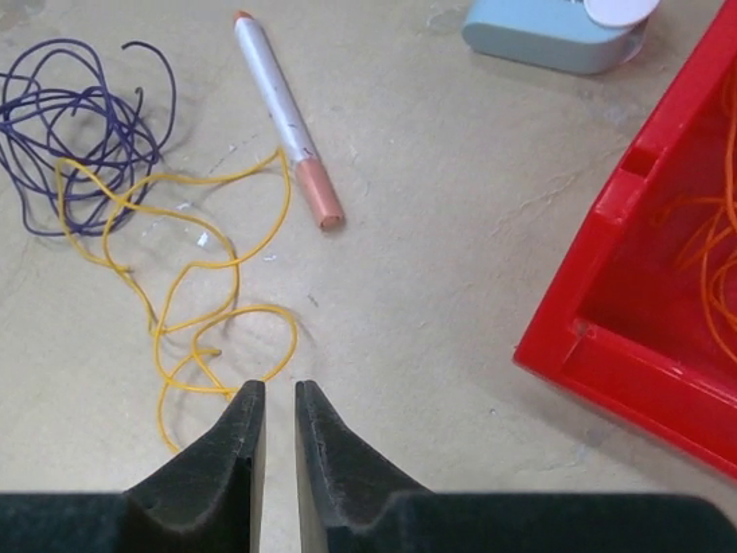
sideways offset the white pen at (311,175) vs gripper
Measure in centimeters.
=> 1.3 cm to the right
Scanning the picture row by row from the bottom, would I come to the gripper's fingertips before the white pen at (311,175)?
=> yes
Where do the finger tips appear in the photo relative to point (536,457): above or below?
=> above
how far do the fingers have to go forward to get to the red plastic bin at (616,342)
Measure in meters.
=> 0.027 m
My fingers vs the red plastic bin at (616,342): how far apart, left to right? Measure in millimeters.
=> 103 mm to the right
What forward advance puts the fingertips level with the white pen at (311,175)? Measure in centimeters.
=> 13.5 cm
